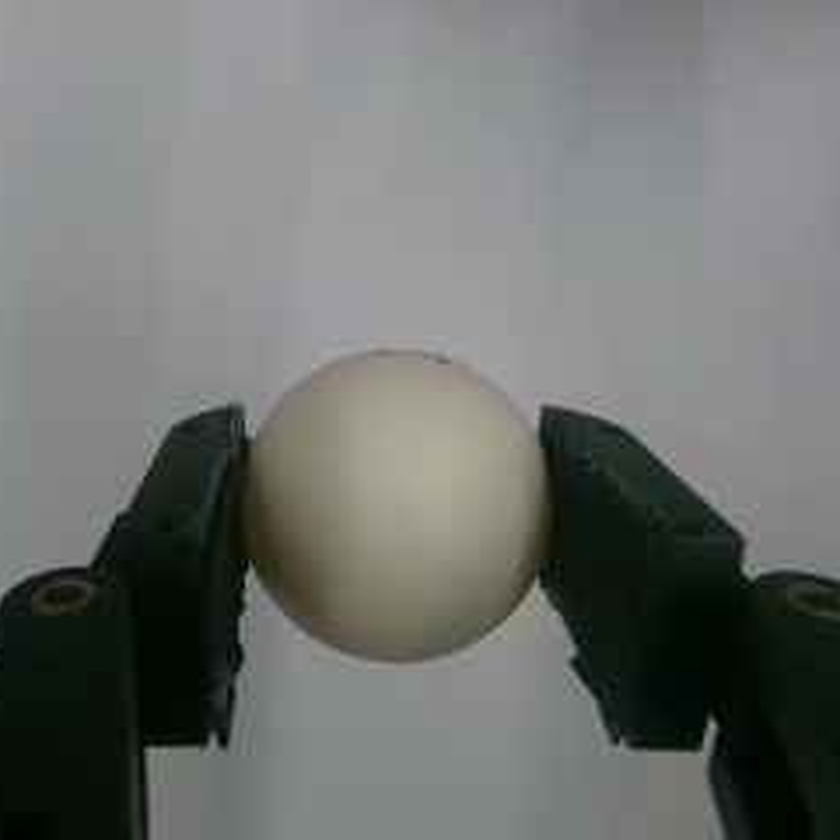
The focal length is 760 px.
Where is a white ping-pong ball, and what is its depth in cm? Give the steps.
Position in the image: (393, 477)
Edges: (397, 351), (397, 659)
Size in the image = 659 - 351 = 308 px
True size: about 3.4 cm
Depth = focal length * true size / size in the image = 760 * 3.4 / 308 = 8.4 cm
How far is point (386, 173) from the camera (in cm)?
26.8
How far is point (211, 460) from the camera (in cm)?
8.1
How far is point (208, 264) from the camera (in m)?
0.273
